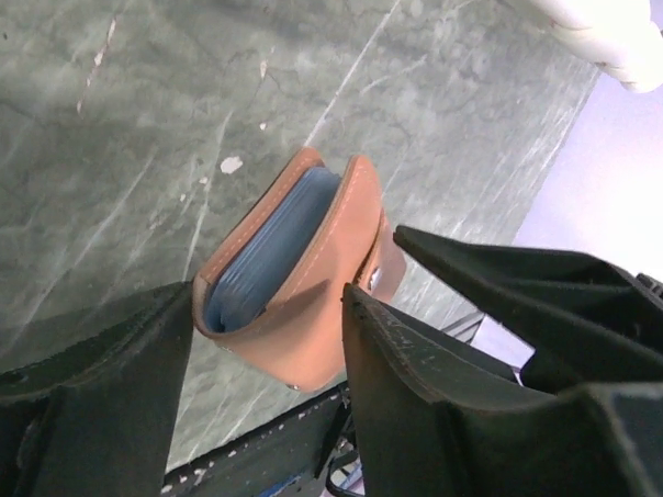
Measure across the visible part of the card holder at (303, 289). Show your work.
Actual size ~ 7.8 cm
Edges: (245, 360), (372, 166)
Apparent size = sqrt((372 - 245)**2 + (360 - 166)**2) = 232 px
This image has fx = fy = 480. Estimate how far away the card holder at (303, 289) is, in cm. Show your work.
Distance = focal length * actual size / apparent size = 480 * 7.8 / 232 = 16.1 cm
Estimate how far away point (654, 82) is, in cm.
38.8
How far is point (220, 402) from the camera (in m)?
0.202
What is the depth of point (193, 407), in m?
0.188
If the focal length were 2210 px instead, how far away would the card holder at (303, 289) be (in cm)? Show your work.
Distance = focal length * actual size / apparent size = 2210 * 7.8 / 232 = 74.3 cm
